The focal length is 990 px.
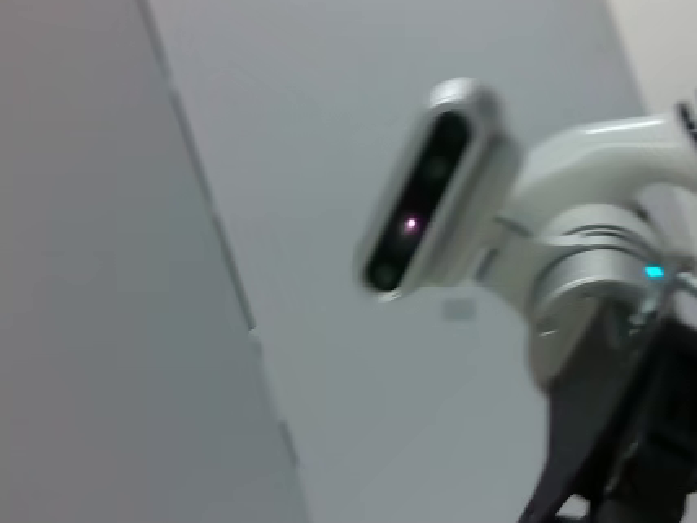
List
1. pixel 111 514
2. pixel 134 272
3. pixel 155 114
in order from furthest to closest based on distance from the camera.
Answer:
pixel 155 114
pixel 134 272
pixel 111 514

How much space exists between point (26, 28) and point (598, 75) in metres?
0.468

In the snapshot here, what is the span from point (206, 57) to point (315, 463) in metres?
0.402

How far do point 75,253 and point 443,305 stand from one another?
13.08 inches

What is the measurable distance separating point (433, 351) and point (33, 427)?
38.7 centimetres

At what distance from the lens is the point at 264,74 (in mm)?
938

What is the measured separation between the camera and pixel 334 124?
92.0cm

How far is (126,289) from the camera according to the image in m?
0.786

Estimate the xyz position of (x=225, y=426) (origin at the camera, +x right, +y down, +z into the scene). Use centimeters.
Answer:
(-10.7, 14.3, 85.3)

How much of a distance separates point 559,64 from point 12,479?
552 mm

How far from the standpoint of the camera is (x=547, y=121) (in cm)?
86.3

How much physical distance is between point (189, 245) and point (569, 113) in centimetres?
35.4

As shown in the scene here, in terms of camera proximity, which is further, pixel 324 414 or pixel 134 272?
pixel 324 414

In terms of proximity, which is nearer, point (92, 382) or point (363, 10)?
point (92, 382)

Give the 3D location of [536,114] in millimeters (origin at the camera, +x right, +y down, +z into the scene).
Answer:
(161, -126, 866)

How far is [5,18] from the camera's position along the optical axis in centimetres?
76.3

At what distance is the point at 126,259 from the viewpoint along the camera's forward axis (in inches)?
31.50

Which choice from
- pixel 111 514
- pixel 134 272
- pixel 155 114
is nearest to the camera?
pixel 111 514

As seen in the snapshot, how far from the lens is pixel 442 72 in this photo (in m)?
0.887

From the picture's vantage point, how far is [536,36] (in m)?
0.863

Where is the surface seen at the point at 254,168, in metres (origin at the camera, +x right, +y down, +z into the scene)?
(-0.089, -0.089, 0.944)

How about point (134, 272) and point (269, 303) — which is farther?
point (269, 303)

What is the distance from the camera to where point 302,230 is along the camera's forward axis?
93.3 cm
